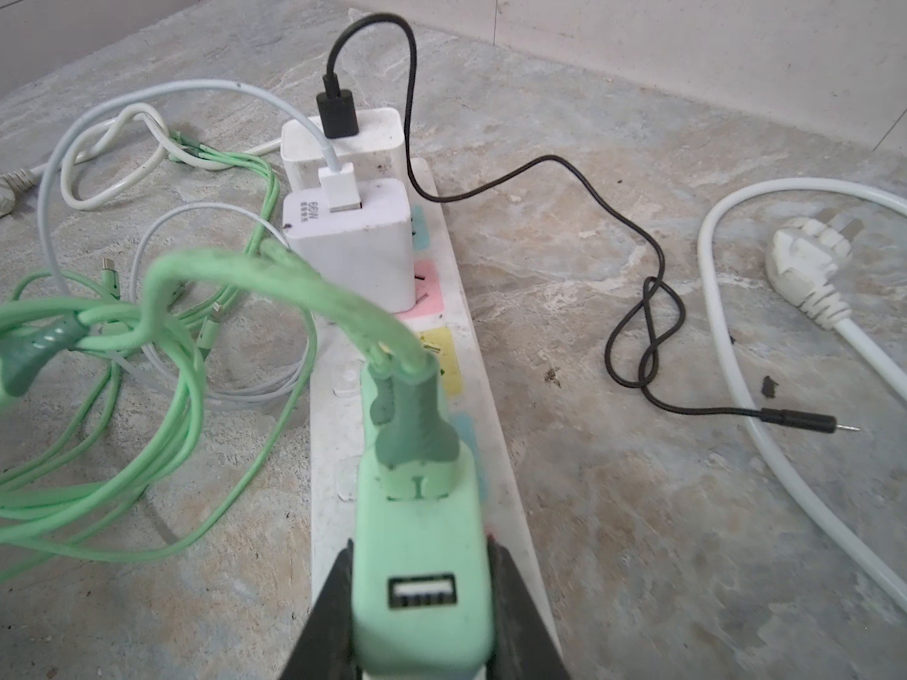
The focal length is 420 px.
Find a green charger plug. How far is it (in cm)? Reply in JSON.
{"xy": [421, 568], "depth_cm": 7.8}
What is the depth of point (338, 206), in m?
0.175
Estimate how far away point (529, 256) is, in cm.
26.0
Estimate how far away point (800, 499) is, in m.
0.172
